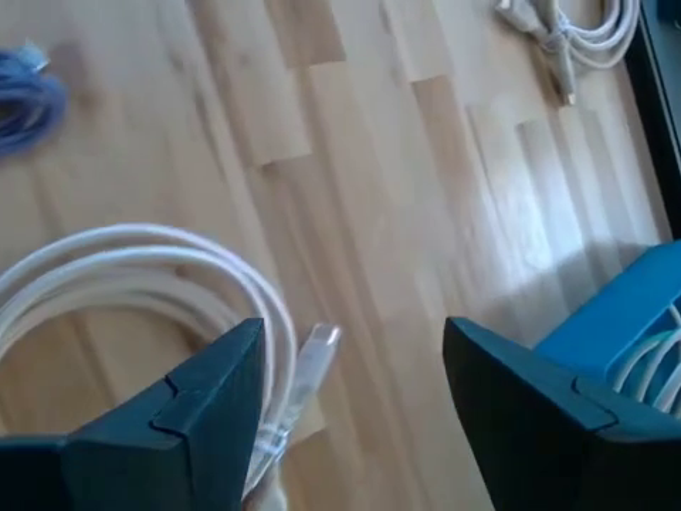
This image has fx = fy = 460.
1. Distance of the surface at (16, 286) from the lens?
17.9 centimetres.
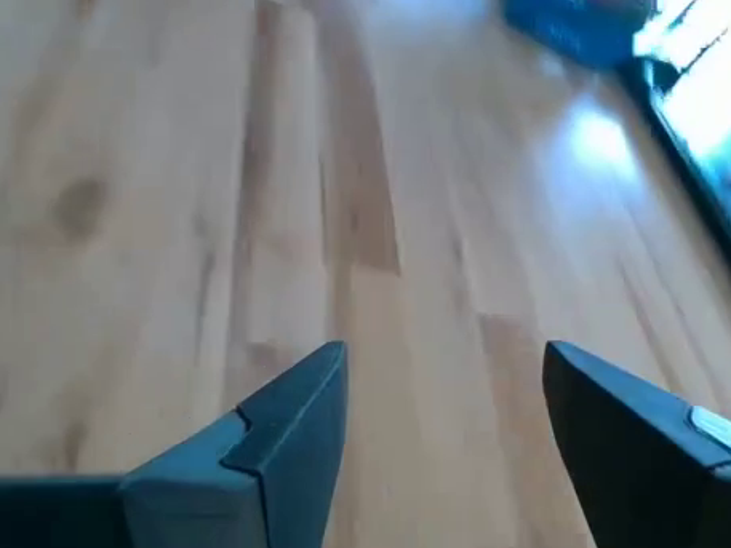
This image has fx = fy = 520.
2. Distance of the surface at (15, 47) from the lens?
27.4 centimetres.
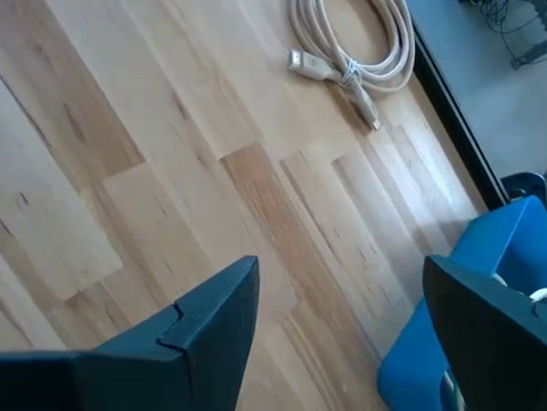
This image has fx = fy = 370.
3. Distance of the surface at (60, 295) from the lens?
20.7 centimetres.
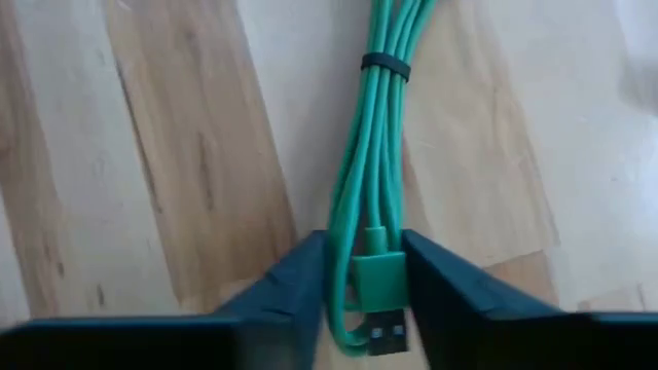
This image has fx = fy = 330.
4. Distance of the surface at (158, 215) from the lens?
11.0 centimetres.
